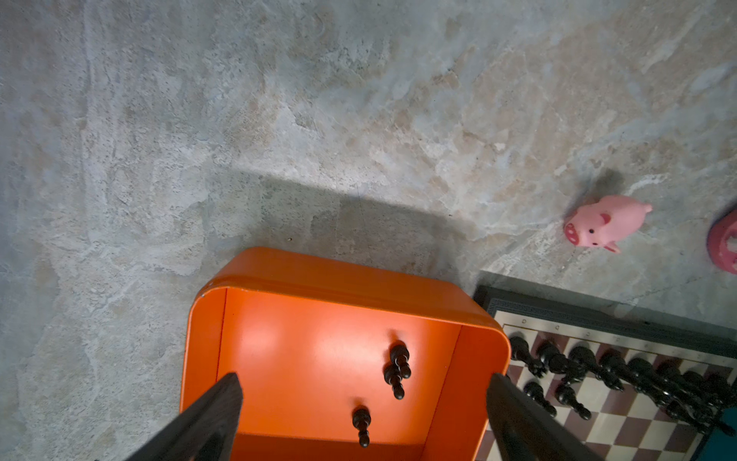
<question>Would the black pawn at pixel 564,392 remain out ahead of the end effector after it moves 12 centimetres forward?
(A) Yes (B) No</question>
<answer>B</answer>
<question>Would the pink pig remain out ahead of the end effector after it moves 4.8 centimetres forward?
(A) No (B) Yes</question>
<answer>B</answer>
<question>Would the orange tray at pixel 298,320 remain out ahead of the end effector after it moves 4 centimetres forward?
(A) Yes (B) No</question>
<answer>A</answer>
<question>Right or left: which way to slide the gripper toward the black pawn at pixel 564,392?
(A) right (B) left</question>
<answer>A</answer>
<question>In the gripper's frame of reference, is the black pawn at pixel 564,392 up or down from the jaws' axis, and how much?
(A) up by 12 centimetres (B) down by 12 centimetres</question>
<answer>B</answer>
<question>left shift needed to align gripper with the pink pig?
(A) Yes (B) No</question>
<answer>B</answer>
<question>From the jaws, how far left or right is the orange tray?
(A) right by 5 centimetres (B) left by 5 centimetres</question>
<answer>B</answer>
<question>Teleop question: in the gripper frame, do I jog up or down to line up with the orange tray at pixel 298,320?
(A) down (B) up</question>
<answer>A</answer>
